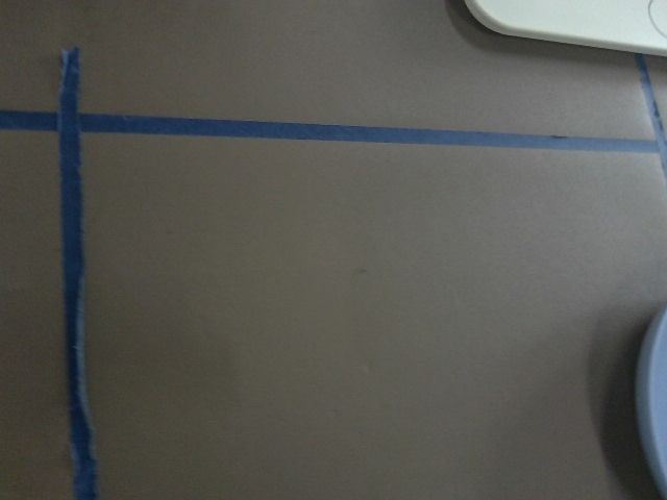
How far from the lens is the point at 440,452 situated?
0.862 feet

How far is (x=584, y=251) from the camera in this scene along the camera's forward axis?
0.315m

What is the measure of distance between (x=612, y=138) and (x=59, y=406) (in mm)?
379

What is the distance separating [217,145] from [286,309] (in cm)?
10.2

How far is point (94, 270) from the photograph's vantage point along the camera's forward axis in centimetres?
24.5

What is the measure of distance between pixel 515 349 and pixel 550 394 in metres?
0.033

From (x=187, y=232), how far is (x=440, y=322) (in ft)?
0.494

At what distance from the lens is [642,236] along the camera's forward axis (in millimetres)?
328

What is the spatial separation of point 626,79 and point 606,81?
0.020 meters

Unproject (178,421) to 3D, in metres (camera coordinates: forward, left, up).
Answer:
(0.239, 0.076, -0.083)

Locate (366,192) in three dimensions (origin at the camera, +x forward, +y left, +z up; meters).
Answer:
(0.290, -0.019, 0.036)

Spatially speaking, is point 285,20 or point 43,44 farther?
point 285,20

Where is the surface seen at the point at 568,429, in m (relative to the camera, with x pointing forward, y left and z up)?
(0.283, -0.137, -0.103)

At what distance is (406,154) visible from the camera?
0.303 metres

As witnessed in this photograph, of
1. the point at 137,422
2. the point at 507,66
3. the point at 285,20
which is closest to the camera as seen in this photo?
the point at 137,422

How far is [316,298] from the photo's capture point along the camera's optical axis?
0.268 metres

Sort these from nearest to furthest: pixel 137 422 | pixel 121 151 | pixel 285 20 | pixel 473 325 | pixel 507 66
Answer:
pixel 137 422
pixel 121 151
pixel 473 325
pixel 285 20
pixel 507 66

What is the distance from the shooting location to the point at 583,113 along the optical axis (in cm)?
34.1

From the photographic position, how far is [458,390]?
273 mm

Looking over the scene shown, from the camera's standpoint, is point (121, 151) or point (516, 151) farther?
point (516, 151)

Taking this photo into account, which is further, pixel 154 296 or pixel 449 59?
pixel 449 59

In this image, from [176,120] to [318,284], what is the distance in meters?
0.123

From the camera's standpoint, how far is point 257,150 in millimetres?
281
